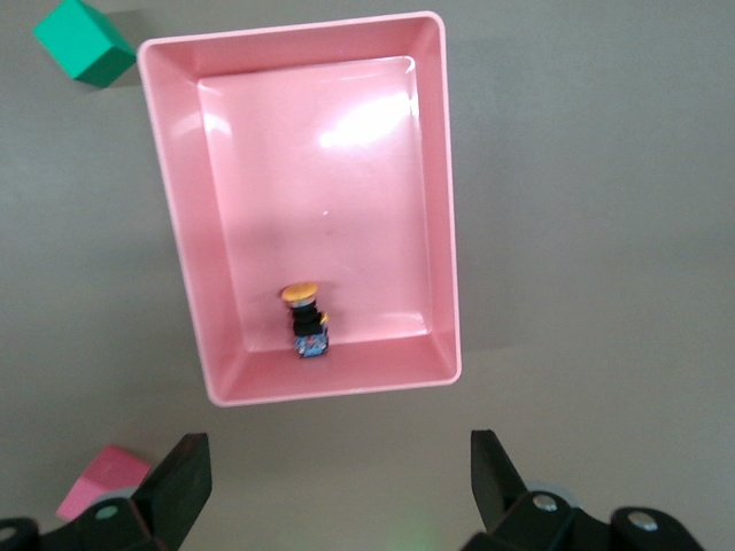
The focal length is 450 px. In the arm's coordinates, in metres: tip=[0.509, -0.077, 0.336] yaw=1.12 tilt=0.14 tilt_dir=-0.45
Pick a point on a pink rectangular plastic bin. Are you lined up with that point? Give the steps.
Pink rectangular plastic bin: at (302, 134)
Going straight down, the gripper lands at: (356, 255)
Gap right in the picture ≈ -0.054 m
Gap up in the picture ≈ 0.127 m
Picture right, in the arm's axes = (cos(yaw), sin(yaw)) = (cos(1.12), sin(1.12)) = (0.436, 0.900)
Picture up, in the arm's axes = (-sin(yaw), cos(yaw)) = (-0.900, 0.436)
Move = gap right × picture right + gap up × picture up = -0.054 × (0.436, 0.900) + 0.127 × (-0.900, 0.436) = (-0.138, 0.007) m
New position = tip + move = (0.509, -0.077) + (-0.138, 0.007) = (0.371, -0.070) m
Length of the move = √((-0.138)² + 0.007²) = 0.138 m
Lined up (within 0.02 m)? 0.138 ≥ 0.02, so no
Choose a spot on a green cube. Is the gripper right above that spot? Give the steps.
Green cube: at (77, 35)
Going straight down, the gripper lands at: (356, 255)
Gap right in the picture ≈ -0.241 m
Gap up in the picture ≈ 0.210 m
Picture right, in the arm's axes = (cos(yaw), sin(yaw)) = (cos(1.12), sin(1.12)) = (0.436, 0.900)
Picture up, in the arm's axes = (-sin(yaw), cos(yaw)) = (-0.900, 0.436)
Move = gap right × picture right + gap up × picture up = -0.241 × (0.436, 0.900) + 0.210 × (-0.900, 0.436) = (-0.294, -0.125) m
New position = tip + move = (0.509, -0.077) + (-0.294, -0.125) = (0.215, -0.202) m
Length of the move = √((-0.294)² + (-0.125)²) = 0.319 m
Lined up (within 0.02 m)? 0.319 ≥ 0.02, so no
